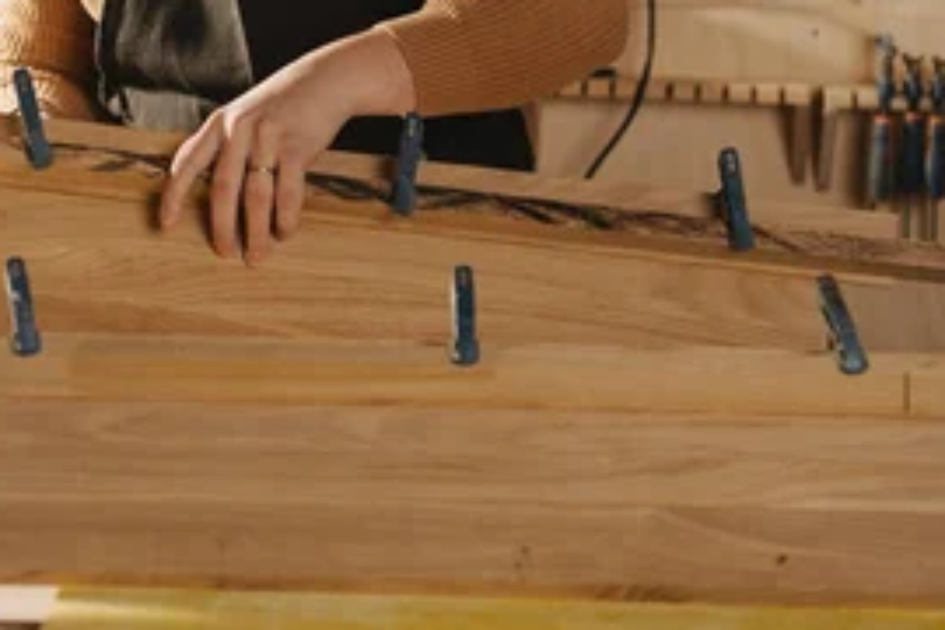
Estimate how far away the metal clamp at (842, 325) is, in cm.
203.3
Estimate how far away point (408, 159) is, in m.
2.242
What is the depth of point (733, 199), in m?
2.193
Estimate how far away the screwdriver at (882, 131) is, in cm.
455.9
